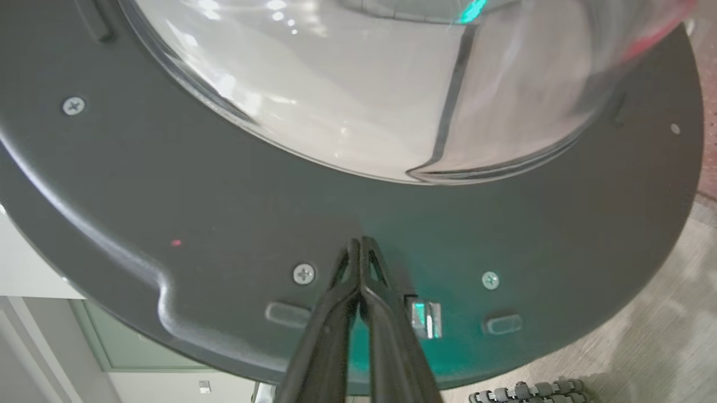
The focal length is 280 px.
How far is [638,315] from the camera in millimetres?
424

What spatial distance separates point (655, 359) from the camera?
1.292 ft

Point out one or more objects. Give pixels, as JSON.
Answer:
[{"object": "door", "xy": [142, 345]}]

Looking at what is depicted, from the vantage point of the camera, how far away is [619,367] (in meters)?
0.44

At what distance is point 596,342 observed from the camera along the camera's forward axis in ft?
1.61
